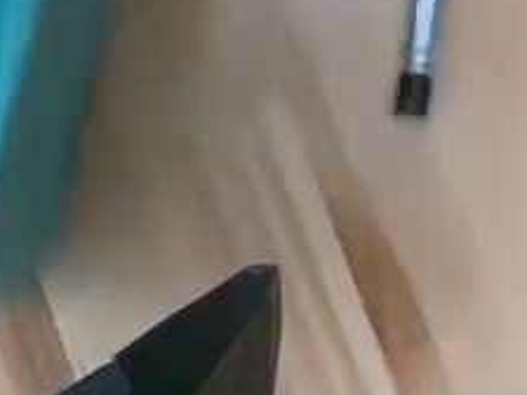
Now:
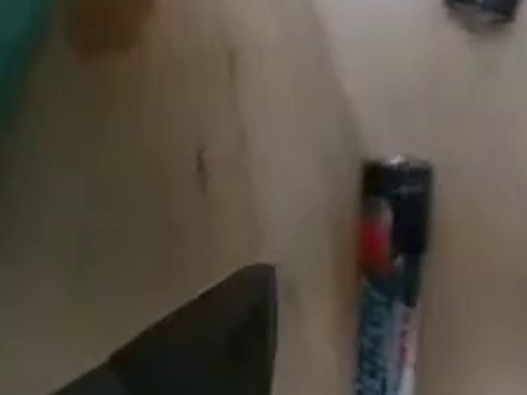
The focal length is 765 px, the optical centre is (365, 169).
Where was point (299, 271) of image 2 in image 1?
out of view
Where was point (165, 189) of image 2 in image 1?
out of view
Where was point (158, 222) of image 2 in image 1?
out of view
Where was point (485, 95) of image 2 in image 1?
out of view
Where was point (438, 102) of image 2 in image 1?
out of view
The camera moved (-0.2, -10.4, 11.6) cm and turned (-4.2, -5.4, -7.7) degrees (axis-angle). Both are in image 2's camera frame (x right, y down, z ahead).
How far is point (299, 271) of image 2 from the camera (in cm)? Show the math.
In image 1: out of view, so can't triangulate
Depth by eye ≈ 11.1 cm
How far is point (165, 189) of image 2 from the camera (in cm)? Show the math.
In image 1: out of view, so can't triangulate
Depth by eye ≈ 11.2 cm
